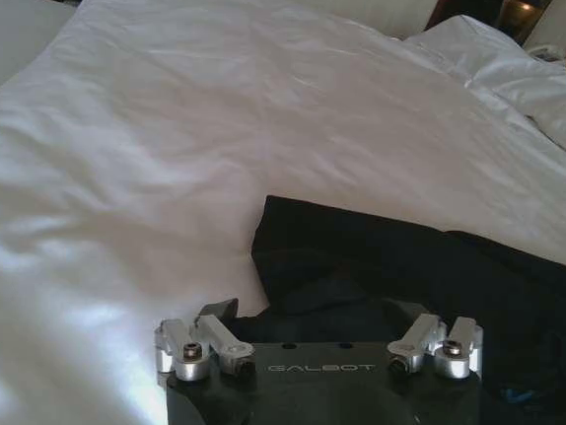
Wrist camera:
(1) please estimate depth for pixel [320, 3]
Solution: 3098mm.
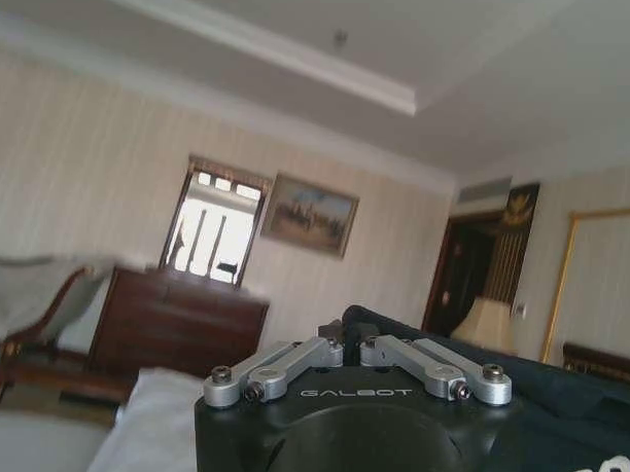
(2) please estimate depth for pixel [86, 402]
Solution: 2502mm.
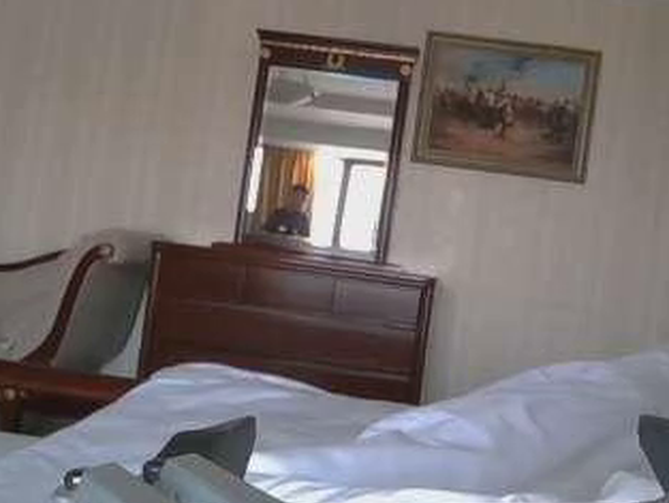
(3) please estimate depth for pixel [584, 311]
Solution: 3722mm.
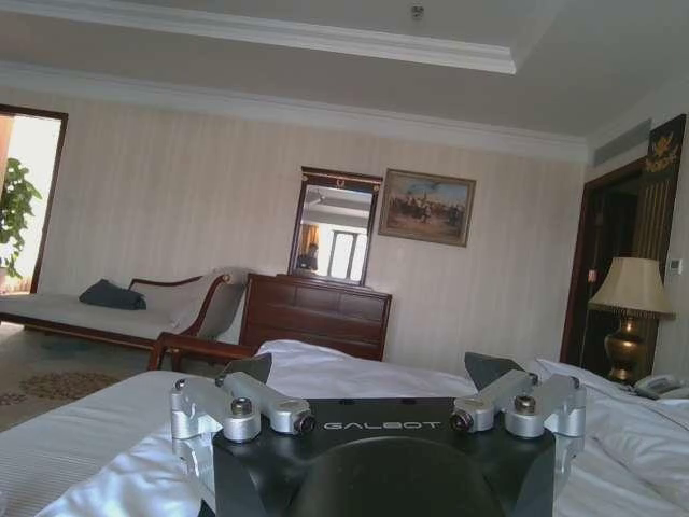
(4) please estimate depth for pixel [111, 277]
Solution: 3878mm.
